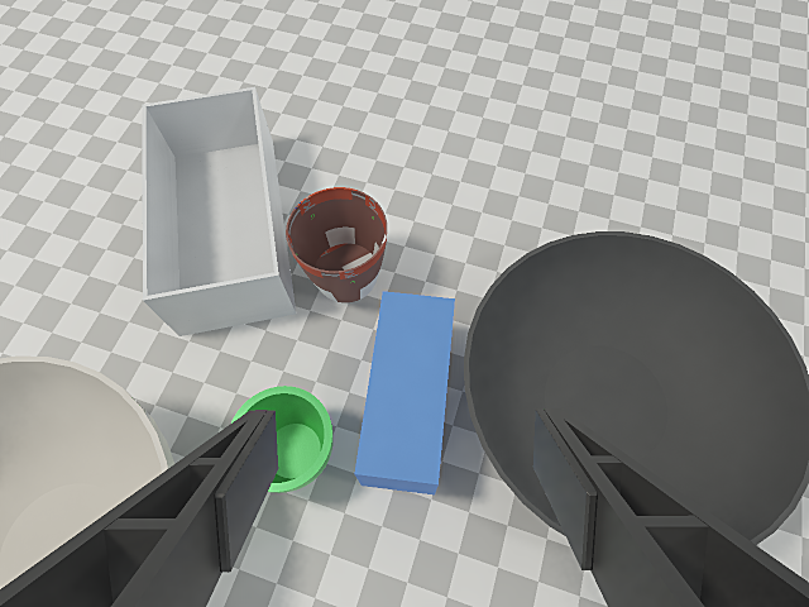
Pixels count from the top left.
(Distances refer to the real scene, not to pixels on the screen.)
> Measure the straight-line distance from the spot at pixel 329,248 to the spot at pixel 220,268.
8 cm.
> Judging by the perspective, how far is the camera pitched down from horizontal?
64°.
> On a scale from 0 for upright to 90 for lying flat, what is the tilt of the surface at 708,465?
53°.
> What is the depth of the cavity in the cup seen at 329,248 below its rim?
5 cm.
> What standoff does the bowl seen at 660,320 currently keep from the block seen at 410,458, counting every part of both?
1 cm.
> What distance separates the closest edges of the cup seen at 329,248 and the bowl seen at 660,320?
7 cm.
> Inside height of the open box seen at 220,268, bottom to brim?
6 cm.
